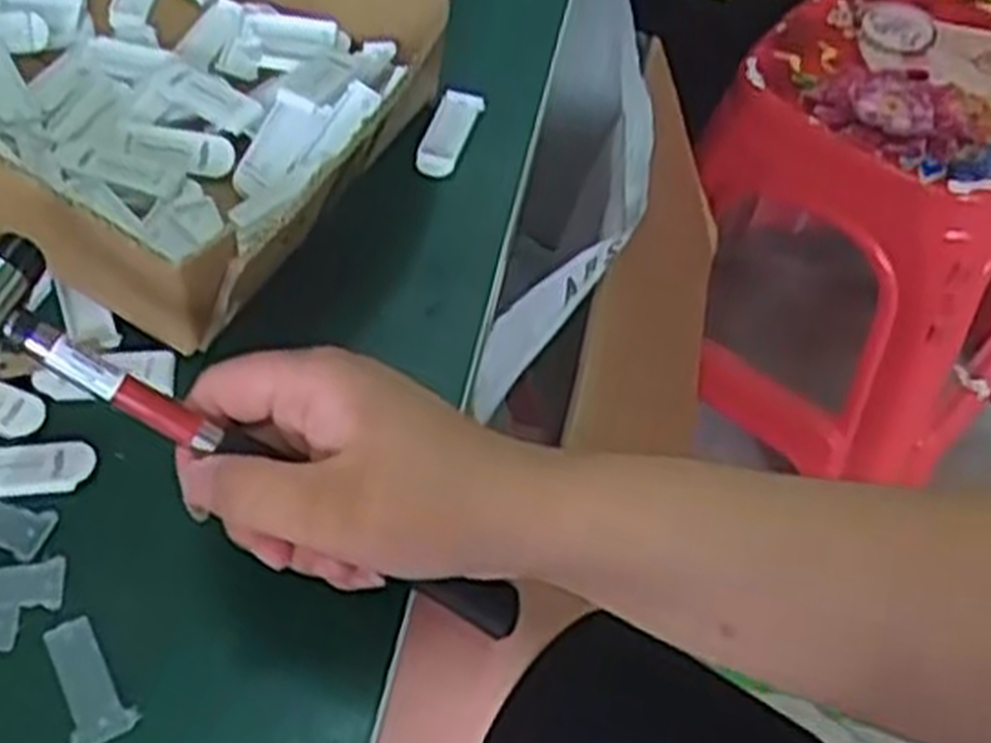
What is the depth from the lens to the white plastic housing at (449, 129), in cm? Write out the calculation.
Edge pixels: (468, 92), (425, 177)
Physical size across the view ≈ 4.7 cm
Size in pixels = √((468 - 425)² + (177 - 92)²) = 95 px
Focal length ≈ 1220 px
Distance from the camera = focal length × physical size / size in pixels = 1220 × 4.7 / 95 = 60.4 cm
